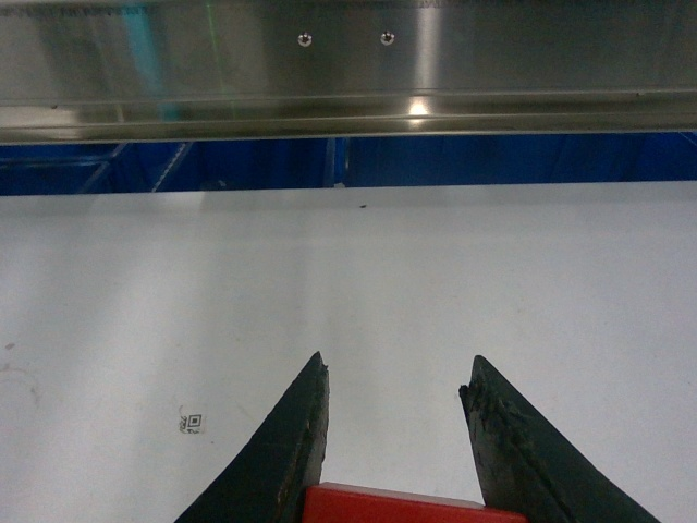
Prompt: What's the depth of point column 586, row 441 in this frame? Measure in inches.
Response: 10.7 in

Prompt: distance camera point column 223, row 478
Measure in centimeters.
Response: 6.5 cm

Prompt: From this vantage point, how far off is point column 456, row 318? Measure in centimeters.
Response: 33.3 cm

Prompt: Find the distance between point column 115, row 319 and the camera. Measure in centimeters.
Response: 33.6 cm

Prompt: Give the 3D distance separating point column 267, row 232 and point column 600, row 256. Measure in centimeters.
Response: 29.3 cm

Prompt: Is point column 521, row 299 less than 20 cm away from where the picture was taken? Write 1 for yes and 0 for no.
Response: 0

